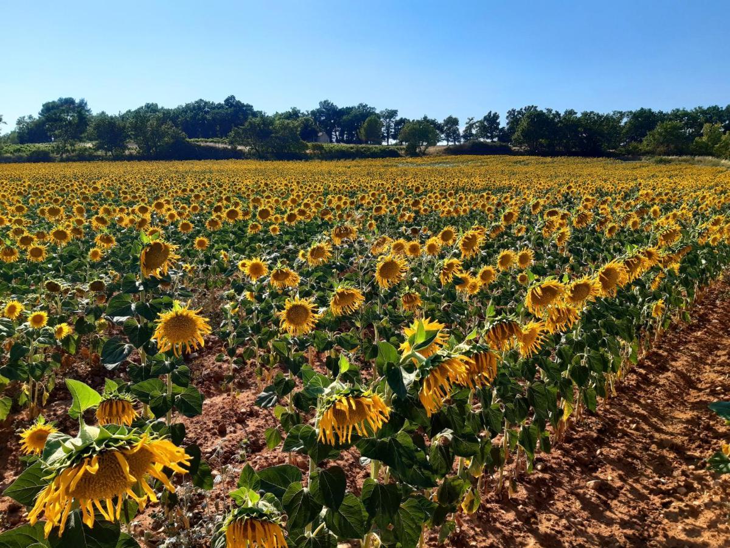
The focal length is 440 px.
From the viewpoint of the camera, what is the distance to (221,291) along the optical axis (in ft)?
27.7

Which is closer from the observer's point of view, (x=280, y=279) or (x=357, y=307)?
(x=357, y=307)

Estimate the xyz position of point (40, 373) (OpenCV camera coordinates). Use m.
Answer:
(-2.95, 0.90, 4.02)

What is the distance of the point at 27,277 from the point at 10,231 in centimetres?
256

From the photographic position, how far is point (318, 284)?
568 centimetres

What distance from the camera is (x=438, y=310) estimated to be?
5117 mm

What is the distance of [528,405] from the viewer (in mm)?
3094

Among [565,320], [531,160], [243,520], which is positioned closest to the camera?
[243,520]

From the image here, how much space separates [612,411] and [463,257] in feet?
9.27

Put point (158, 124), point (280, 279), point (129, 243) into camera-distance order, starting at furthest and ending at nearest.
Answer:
point (158, 124), point (129, 243), point (280, 279)

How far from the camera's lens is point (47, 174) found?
32.3 metres

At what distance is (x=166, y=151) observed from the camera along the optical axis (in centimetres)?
7369

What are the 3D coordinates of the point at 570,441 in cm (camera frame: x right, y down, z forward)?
(194, 159, 419)

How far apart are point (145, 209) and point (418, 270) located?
6.99m

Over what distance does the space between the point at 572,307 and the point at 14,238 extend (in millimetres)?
9001

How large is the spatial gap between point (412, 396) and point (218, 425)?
3.20 meters

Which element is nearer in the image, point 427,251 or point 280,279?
point 280,279

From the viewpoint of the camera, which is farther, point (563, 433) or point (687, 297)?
point (687, 297)

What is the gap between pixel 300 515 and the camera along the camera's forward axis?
1742 millimetres

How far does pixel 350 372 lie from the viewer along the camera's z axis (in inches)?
90.3

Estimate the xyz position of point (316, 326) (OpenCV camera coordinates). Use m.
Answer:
(-0.48, 0.52, 4.41)

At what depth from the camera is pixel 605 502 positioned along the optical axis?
3.37 m

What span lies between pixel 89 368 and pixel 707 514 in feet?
20.6
